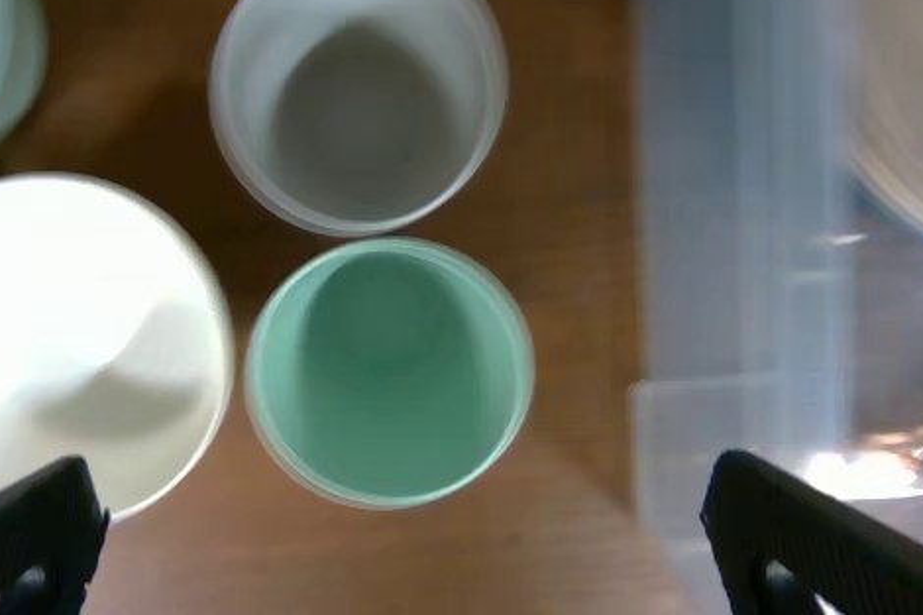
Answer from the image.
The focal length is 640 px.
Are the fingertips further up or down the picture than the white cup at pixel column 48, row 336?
down

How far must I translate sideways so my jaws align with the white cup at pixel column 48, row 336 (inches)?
left 5.7 in

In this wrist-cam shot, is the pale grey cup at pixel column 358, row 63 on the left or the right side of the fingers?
left

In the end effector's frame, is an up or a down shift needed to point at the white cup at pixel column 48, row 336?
down

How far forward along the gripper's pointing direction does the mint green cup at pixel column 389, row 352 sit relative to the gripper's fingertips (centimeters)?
14.6 cm

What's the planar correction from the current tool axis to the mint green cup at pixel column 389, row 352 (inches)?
left 0.3 in, then down 2.9 in

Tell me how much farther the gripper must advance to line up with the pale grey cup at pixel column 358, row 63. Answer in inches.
7.3 in

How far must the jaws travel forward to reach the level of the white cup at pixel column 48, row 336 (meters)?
0.143 m

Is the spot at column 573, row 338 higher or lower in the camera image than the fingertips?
higher

